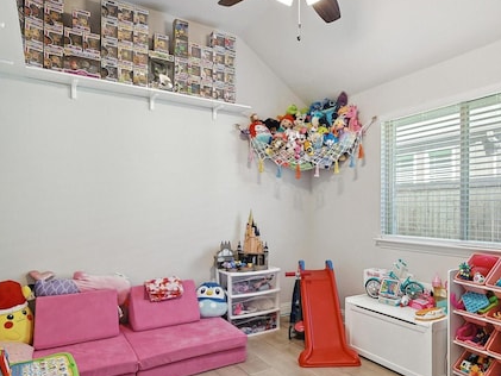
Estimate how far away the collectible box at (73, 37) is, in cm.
299.4
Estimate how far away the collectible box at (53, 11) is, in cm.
288.5
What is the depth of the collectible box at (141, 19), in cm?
326.0
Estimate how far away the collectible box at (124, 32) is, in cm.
318.8
